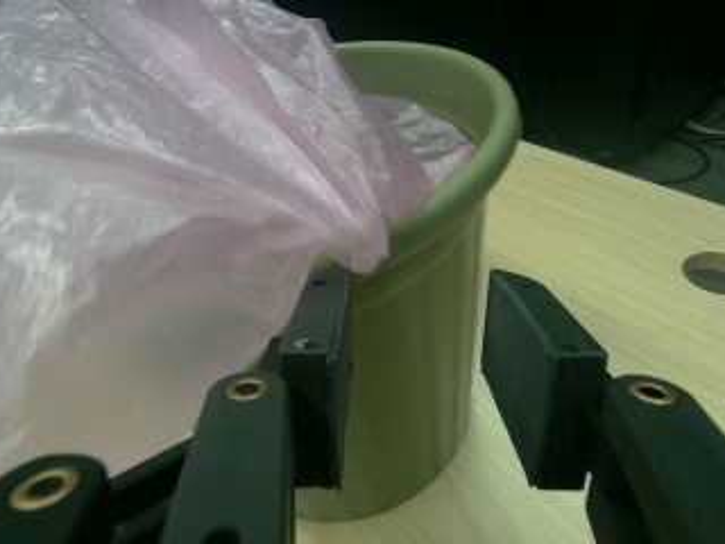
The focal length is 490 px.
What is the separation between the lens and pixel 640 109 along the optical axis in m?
1.462

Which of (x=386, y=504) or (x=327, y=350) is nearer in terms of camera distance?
(x=327, y=350)

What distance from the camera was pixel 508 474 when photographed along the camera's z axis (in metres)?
0.280

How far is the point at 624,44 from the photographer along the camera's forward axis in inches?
53.21

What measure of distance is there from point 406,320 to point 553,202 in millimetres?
338

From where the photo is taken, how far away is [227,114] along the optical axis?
5.64 inches

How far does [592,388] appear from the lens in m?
0.072

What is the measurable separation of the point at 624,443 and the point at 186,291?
0.096 meters

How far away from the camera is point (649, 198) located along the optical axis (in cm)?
44.4

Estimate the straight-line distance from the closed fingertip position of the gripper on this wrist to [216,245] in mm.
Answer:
47

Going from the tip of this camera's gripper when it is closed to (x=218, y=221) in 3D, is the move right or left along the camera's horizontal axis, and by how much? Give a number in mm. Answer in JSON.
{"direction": "left", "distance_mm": 44}

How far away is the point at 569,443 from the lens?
0.245 ft

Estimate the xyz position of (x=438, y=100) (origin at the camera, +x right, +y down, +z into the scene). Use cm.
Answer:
(4.0, -9.0, 25.7)

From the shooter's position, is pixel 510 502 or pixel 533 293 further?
pixel 510 502

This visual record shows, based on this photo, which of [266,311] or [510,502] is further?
[510,502]

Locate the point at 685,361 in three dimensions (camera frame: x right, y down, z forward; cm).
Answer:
(20.9, 5.8, 31.3)

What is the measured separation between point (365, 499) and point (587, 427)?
8.49 inches

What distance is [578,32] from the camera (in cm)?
139.2

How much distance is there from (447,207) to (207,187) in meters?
0.072

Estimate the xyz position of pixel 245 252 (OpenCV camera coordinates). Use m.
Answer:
(-0.028, -0.005, 0.118)

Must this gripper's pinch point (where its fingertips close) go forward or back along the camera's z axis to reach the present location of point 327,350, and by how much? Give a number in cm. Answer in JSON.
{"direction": "back", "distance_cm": 4.0}

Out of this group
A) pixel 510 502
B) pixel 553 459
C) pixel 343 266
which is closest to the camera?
pixel 553 459

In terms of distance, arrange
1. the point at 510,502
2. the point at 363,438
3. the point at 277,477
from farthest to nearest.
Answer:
the point at 510,502
the point at 363,438
the point at 277,477

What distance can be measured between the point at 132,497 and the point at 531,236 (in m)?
0.417

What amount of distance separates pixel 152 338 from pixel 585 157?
1.747 m

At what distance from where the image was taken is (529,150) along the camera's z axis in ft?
1.796

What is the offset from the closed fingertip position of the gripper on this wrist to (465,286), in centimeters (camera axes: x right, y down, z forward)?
(3.2, 0.0, 9.4)
